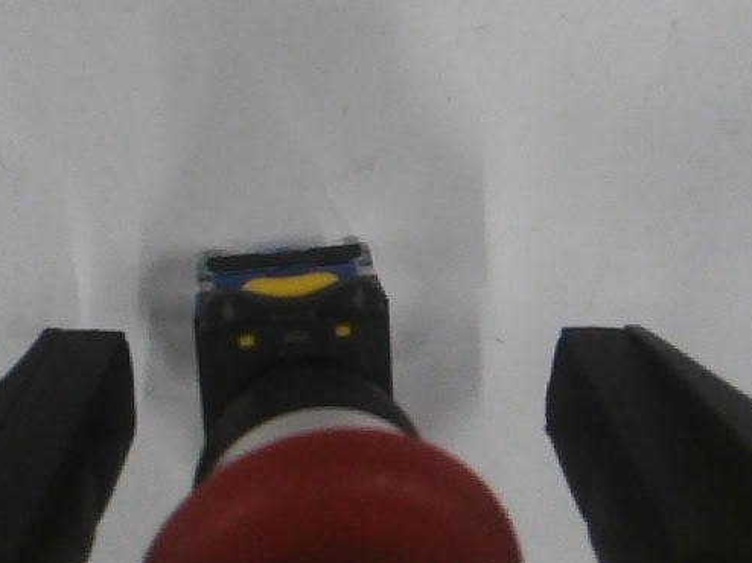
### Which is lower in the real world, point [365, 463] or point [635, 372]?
Point [635, 372] is lower.

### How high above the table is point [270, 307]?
It's 0.032 meters up.

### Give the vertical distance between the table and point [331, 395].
Its height is 0.043 meters.

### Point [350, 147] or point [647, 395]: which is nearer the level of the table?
Point [350, 147] is lower.

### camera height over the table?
The camera is at 0.139 meters.

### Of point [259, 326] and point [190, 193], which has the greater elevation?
It's point [259, 326].

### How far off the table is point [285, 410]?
It's 0.045 meters up.

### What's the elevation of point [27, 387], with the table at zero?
It's 0.044 meters up.

